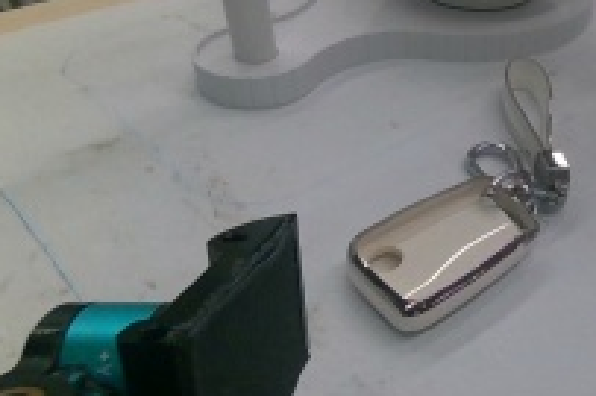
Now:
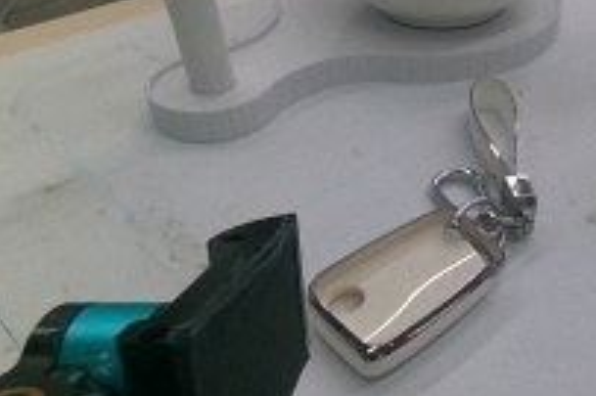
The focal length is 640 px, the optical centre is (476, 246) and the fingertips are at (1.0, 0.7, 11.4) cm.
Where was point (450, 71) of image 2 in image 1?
[486, 51]
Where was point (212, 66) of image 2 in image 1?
[257, 35]
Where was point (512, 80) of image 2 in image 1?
[546, 62]
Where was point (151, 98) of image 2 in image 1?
[196, 63]
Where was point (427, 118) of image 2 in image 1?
[463, 94]
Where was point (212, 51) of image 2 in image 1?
[257, 21]
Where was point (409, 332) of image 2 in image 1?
[445, 292]
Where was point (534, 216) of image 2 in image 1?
[567, 191]
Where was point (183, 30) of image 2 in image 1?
[230, 0]
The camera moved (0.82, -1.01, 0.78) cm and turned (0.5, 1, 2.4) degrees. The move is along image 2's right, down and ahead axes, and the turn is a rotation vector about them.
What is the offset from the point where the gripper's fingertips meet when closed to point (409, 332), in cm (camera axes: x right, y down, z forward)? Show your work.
Same point in image 1: (445, 292)
Lens distortion: small
Corrected for the turn = (445, 292) rotated by (-0.5, -1, -2.4) degrees = (436, 299)
Parallax in y = 299 − 332 = -33 px
Pixels from centre = 299 − 246 = 53 px
Depth = (focal length × move down − pixels from centre × move ahead) / parallax = (640 × (-1.01) − 53 × 0.78) / (-33) = (-646.4 − 41.34) / (-33) = -687.74 / (-33) = 20.8 cm
Right of the camera = (x − centre x) × depth / focal length = (409 − 476) × 20.8 / 640 = -2.2 cm
Down from the camera = (y − centre y) × depth / focal length = (332 − 246) × 20.8 / 640 = 2.8 cm
From the fingertips = (right, down, depth) − fingertips = (-2.2, 2.8, 20.8) − (1.0, 0.7, 11.4) = (-3.2, 2.1, 9.4) cm
Between the fingers? no
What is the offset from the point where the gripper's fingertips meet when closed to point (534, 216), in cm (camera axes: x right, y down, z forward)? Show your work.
Same point in image 1: (567, 191)
Lens distortion: small
Corrected for the turn = (567, 191) rotated by (-0.5, -1, -2.4) degrees = (553, 193)
Parallax in y = 193 − 216 = -23 px
Pixels from centre = 193 − 246 = -53 px
Depth = (focal length × move down − pixels from centre × move ahead) / parallax = (640 × (-1.01) − (-53) × 0.78) / (-23) = (-646.4 − (-41.34)) / (-23) = -605.06 / (-23) = 26.3 cm
Right of the camera = (x − centre x) × depth / focal length = (534 − 476) × 26.3 / 640 = 2.4 cm
Down from the camera = (y − centre y) × depth / focal length = (216 − 246) × 26.3 / 640 = -1.2 cm
From the fingertips = (right, down, depth) − fingertips = (2.4, -1.2, 26.3) − (1.0, 0.7, 11.4) = (1.4, -1.9, 14.9) cm
Between the fingers? no
